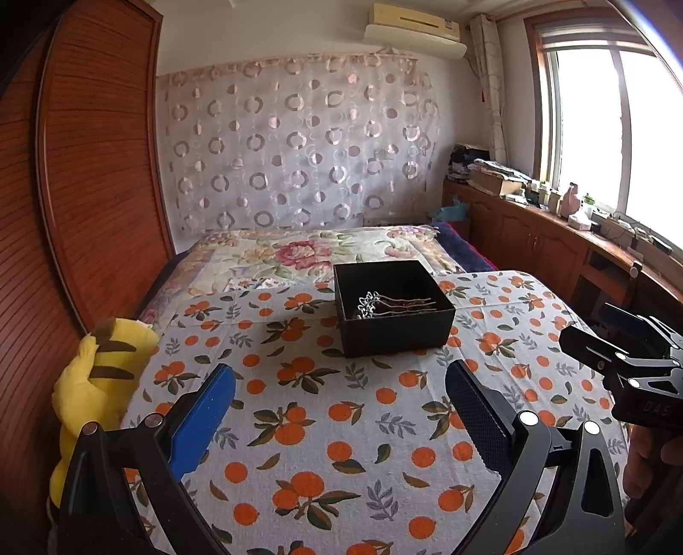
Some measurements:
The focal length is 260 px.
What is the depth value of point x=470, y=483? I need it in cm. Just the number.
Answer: 15.5
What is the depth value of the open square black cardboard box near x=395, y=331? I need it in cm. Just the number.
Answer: 27.5
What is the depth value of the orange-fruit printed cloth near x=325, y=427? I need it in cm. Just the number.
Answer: 21.7
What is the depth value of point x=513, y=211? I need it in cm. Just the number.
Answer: 136.2
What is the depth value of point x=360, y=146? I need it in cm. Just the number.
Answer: 186.8
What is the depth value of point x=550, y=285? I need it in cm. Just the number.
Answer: 113.7
